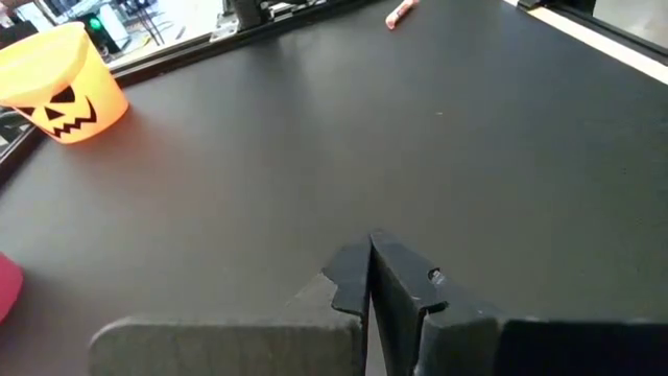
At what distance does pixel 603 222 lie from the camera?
0.197m

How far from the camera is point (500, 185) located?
0.235 m

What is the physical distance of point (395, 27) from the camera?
0.468 m

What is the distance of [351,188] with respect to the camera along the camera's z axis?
0.272 m

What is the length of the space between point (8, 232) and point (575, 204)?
52.6 cm

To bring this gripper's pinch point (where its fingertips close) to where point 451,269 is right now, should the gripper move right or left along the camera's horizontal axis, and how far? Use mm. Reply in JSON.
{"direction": "right", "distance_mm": 58}

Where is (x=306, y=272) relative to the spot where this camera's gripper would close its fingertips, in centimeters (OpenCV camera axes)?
(-3.1, 3.5, 11.8)

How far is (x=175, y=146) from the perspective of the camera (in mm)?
395

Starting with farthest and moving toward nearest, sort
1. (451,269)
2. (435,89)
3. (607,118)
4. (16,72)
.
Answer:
(16,72) > (435,89) > (607,118) > (451,269)

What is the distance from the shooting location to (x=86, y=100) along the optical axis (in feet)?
1.488

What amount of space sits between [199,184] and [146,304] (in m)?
0.124

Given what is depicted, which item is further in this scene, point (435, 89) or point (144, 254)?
point (435, 89)

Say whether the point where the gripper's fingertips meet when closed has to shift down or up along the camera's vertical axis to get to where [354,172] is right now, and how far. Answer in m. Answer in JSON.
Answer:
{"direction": "up", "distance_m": 0.035}

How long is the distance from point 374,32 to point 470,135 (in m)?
0.269

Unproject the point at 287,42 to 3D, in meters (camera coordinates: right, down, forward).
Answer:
(-0.078, -0.237, 0.533)

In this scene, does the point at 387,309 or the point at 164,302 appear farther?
the point at 164,302

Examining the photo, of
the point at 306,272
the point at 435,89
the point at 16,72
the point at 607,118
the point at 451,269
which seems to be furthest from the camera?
the point at 16,72

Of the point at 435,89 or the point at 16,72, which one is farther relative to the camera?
the point at 16,72

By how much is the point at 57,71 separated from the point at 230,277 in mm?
388

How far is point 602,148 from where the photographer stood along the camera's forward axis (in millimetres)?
235

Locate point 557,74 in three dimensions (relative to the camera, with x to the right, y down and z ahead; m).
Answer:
(0.201, -0.107, 0.304)

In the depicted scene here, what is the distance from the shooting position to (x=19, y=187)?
1.398ft

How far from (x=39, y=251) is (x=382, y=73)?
0.395m

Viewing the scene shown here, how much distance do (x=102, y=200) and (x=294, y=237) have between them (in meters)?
0.243

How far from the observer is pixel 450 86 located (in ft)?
1.099

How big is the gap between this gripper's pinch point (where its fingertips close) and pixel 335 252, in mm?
125

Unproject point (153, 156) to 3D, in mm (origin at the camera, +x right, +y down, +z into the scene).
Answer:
(-214, -42, 392)
